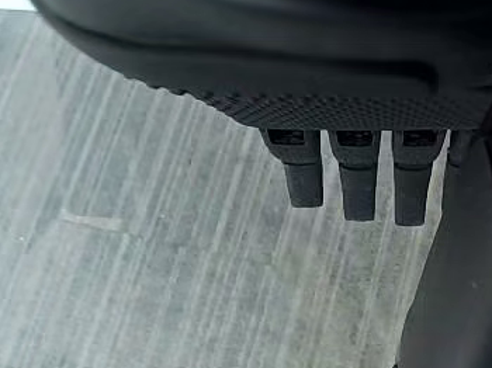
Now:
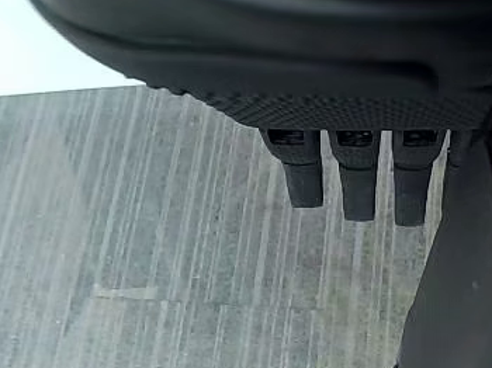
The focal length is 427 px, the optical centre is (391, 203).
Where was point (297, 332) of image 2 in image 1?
[248, 283]
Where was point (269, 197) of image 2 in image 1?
[243, 149]
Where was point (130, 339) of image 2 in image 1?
[87, 265]
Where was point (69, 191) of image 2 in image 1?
[51, 114]
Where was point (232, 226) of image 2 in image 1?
[203, 173]
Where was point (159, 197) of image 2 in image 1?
[137, 134]
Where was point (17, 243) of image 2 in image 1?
out of view
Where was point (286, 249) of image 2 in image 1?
[251, 203]
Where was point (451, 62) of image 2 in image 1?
on the gripper
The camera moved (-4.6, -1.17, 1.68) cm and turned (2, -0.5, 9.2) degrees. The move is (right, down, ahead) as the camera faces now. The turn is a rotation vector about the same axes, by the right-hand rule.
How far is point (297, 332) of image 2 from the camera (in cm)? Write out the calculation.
In image 1: (248, 283)
Lens distortion: small
Without the rotation = (248, 283) rotated by (-2, 0.5, -9.2) degrees = (267, 320)
Shift in x = 267 - 297 = -30 px
Pixels from centre = 267 - 391 = -124 px
Depth = (focal length × move right - pixels from centre × move ahead) / shift = (427 × (-4.6) - (-124) × 1.68) / (-30) = (-1964.2 - (-208.32)) / (-30) = -1755.88 / (-30) = 58.5 cm
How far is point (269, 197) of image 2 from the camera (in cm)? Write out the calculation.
In image 1: (243, 149)
Lens distortion: small
Without the rotation = (243, 149) rotated by (-2, 0.5, -9.2) degrees = (242, 188)
Shift in x = 242 - 269 = -27 px
Pixels from centre = 242 - 391 = -149 px
Depth = (focal length × move right - pixels from centre × move ahead) / shift = (427 × (-4.6) - (-149) × 1.68) / (-27) = (-1964.2 - (-250.32)) / (-27) = -1713.88 / (-27) = 63.5 cm
